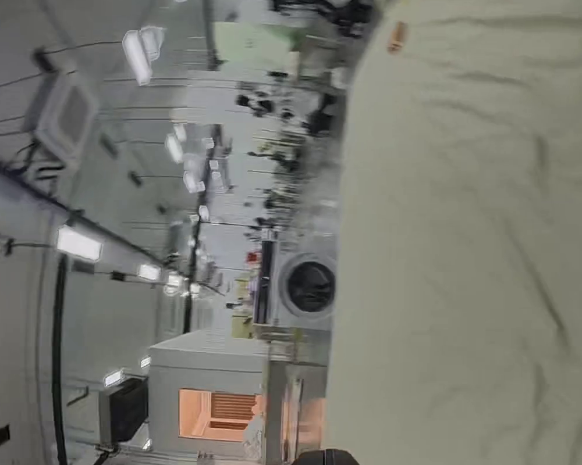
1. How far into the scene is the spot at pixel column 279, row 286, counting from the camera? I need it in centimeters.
Looks like 220.6 centimeters.
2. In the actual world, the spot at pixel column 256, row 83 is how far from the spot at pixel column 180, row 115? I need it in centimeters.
Around 194.2 centimeters, point to point.
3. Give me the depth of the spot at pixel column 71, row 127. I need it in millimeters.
Around 3396 millimeters.
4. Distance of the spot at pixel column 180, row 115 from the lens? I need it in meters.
That's 7.610 meters.
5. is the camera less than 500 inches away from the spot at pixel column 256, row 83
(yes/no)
Yes
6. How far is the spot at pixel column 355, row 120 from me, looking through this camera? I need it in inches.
Roughly 46.0 inches from the viewpoint.
